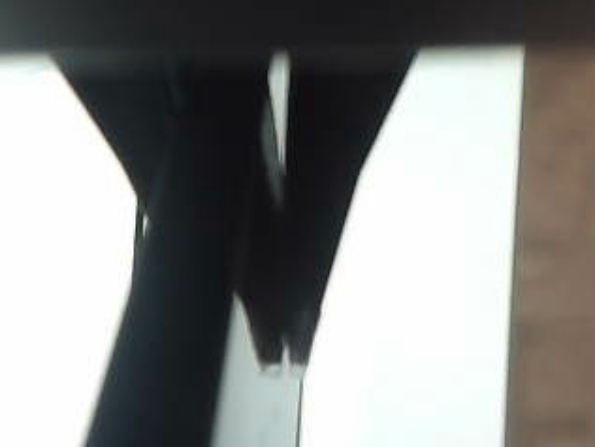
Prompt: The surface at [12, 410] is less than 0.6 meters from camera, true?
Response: yes

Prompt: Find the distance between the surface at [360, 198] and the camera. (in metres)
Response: ~0.344 meters

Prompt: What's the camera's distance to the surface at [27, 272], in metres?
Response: ~0.362 meters

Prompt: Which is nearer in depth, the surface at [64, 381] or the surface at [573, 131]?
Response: the surface at [64, 381]

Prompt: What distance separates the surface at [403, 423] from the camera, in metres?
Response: ~0.293 meters

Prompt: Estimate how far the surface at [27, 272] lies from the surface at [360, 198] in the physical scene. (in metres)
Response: ~0.144 meters

